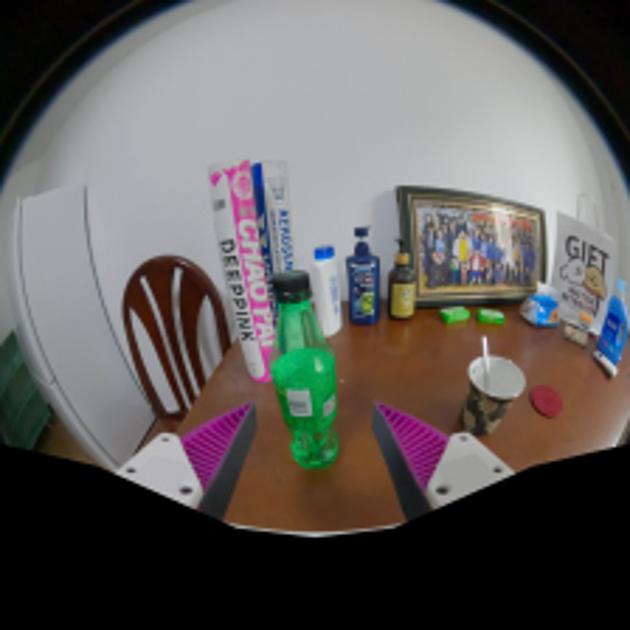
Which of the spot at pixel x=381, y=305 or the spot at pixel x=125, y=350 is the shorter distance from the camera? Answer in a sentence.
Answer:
Between the spot at pixel x=125, y=350 and the spot at pixel x=381, y=305, the nearer to the camera turns out to be the spot at pixel x=381, y=305.
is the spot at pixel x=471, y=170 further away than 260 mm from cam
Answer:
Yep
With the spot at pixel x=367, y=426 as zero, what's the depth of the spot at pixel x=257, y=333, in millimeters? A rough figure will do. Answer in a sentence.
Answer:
The depth of the spot at pixel x=257, y=333 exceeds that of the spot at pixel x=367, y=426 by 69 mm.
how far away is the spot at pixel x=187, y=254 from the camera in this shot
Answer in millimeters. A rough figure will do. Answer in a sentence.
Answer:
From the look of it, the spot at pixel x=187, y=254 is 742 mm from the camera.
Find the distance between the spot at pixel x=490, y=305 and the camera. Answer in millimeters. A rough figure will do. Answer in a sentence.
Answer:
Seen from the camera, the spot at pixel x=490, y=305 lies at a depth of 645 mm.
